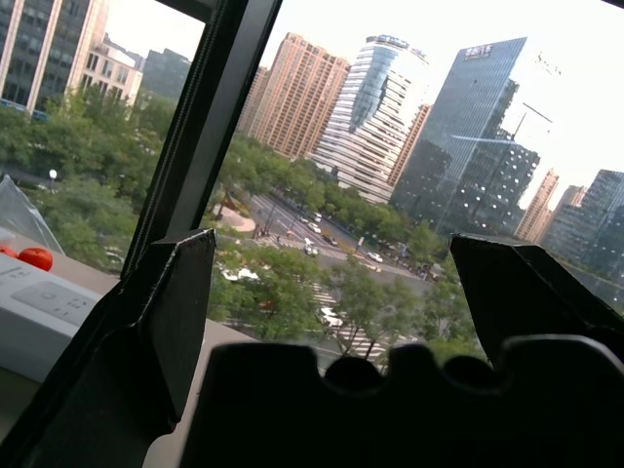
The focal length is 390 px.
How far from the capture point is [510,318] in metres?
0.074

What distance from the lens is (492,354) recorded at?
3.06 inches

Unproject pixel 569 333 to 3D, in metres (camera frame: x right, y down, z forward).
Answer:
(0.041, 0.016, 0.060)

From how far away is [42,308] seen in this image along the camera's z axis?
1.159 feet

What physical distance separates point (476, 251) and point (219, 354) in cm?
6.2

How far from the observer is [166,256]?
0.239ft

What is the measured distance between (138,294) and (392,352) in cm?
4.2

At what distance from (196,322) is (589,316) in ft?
0.237

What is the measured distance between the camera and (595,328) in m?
0.057

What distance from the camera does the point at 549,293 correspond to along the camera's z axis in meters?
0.065

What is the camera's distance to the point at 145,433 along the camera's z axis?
0.066 metres

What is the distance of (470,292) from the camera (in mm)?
90

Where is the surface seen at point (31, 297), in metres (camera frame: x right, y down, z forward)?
(-0.263, 0.061, 0.364)

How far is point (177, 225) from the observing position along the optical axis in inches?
24.48

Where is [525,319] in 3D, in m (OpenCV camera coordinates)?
(0.040, 0.016, 0.070)
